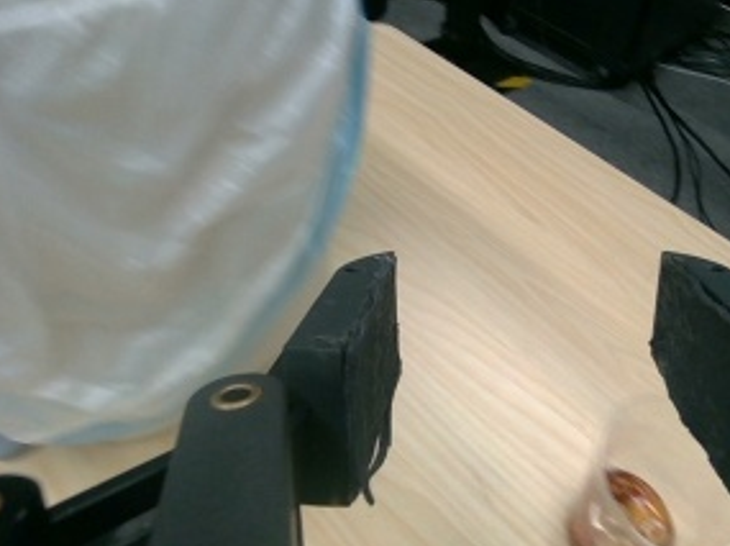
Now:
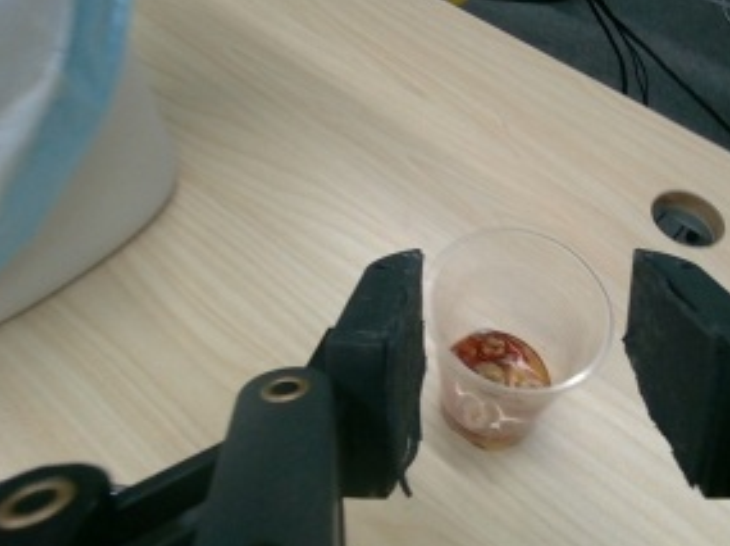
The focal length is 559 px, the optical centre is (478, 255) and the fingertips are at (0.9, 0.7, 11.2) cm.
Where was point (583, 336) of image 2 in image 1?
[721, 509]
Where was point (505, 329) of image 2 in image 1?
[629, 469]
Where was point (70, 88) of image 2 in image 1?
[307, 250]
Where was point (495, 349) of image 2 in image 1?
[620, 488]
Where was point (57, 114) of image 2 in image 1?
[298, 269]
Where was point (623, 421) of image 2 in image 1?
out of view
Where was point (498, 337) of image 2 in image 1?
[622, 475]
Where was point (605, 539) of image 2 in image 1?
out of view
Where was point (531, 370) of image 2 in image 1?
[653, 509]
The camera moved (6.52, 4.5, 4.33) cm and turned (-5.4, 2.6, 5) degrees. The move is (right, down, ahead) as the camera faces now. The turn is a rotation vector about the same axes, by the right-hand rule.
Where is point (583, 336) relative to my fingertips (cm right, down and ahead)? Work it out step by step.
Same point in image 1: (721, 509)
Lens distortion: small
Corrected for the turn = (721, 509) rotated by (5.4, -2.6, -5) degrees = (701, 424)
Shift in x = 701 - 583 = 118 px
Pixels from centre = 701 - 478 = 223 px
Depth = (focal length * move right - pixels from centre * move ahead) / shift = (559 * 6.52 - 223 * 4.33) / 118 = (3644.68 - 965.59) / 118 = 2679.09 / 118 = 22.7 cm
Right of the camera = (x - centre x) * depth / focal length = (583 - 478) * 22.7 / 559 = 4.3 cm
Down from the camera = (y - centre y) * depth / focal length = (336 - 255) * 22.7 / 559 = 3.3 cm
From the fingertips = (right, down, depth) - fingertips = (4.3, 3.3, 22.7) - (0.9, 0.7, 11.2) = (3.4, 2.6, 11.5) cm
Between the fingers? no
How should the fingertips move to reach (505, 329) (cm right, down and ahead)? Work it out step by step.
Same point in image 1: (629, 469)
Lens distortion: small
Corrected for the turn = (629, 469) rotated by (5.4, -2.6, -5) degrees = (613, 396)
Shift in x = 613 - 505 = 108 px
Pixels from centre = 613 - 478 = 135 px
Depth = (focal length * move right - pixels from centre * move ahead) / shift = (559 * 6.52 - 135 * 4.33) / 108 = (3644.68 - 584.55) / 108 = 3060.13 / 108 = 28.3 cm
Right of the camera = (x - centre x) * depth / focal length = (505 - 478) * 28.3 / 559 = 1.4 cm
Down from the camera = (y - centre y) * depth / focal length = (329 - 255) * 28.3 / 559 = 3.7 cm
From the fingertips = (right, down, depth) - fingertips = (1.4, 3.7, 28.3) - (0.9, 0.7, 11.2) = (0.5, 3.0, 17.1) cm
Between the fingers? no
